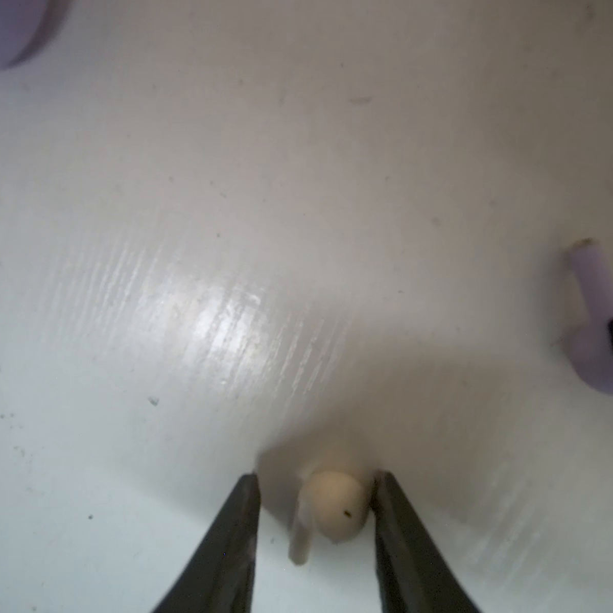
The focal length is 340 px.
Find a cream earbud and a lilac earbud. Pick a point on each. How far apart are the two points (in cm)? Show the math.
Cream earbud: pixel (335, 496), depth ≈ 9.0 cm
Lilac earbud: pixel (611, 352), depth ≈ 7.2 cm
Difference in the image plane ≈ 6.8 cm
Depth difference = 9.0 - 7.2 = 1.8 cm
Total distance = sqrt(difference in the image plane^2 + depth difference^2) = sqrt(6.8^2 + 1.8^2) = 7.0 cm
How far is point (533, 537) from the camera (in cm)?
9.6
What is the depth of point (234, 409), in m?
0.096
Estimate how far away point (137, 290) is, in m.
0.090
